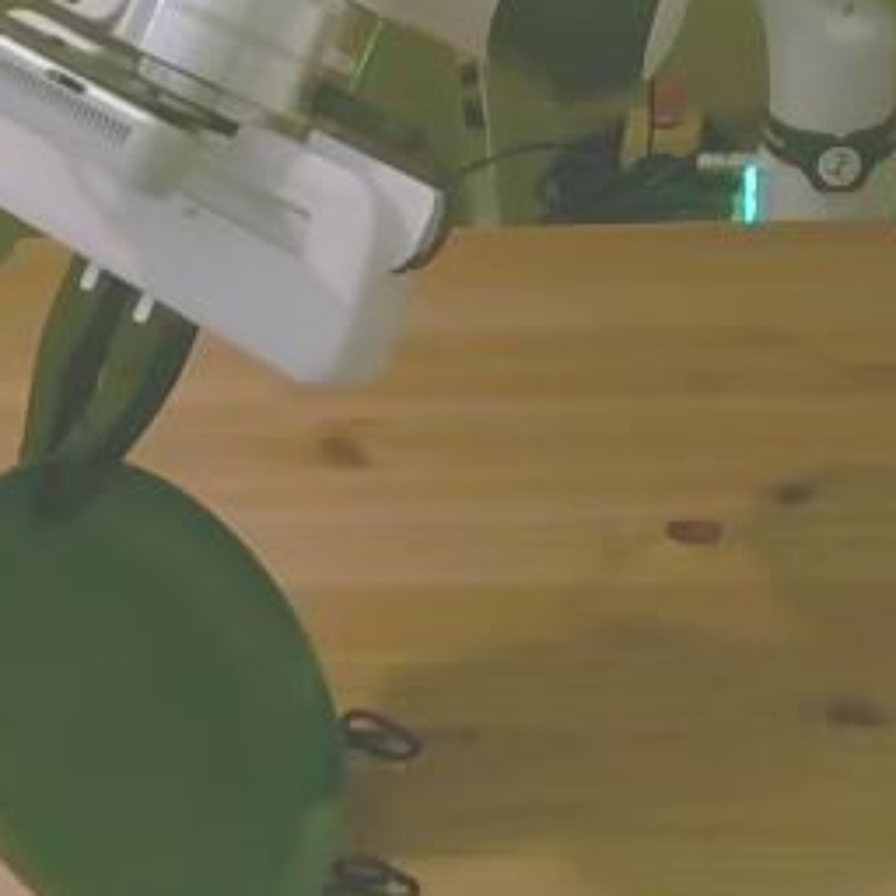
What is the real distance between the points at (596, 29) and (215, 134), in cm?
14.8
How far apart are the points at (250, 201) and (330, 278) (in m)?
0.044
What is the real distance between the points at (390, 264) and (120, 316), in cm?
11.0
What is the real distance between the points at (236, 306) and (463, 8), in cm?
15.3
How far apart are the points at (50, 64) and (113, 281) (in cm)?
8.6
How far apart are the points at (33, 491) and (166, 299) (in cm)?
9.0
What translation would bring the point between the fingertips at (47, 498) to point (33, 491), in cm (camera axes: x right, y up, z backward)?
0.0, 0.4, 1.2
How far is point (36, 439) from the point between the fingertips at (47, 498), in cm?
2.6
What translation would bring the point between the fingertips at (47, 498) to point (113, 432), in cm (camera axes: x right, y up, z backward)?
2.8, 2.6, 0.7
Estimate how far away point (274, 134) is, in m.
0.465
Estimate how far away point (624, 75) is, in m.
0.542
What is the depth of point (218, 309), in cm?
46.8
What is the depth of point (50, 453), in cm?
49.8
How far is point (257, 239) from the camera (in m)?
0.464
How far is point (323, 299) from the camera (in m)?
0.454
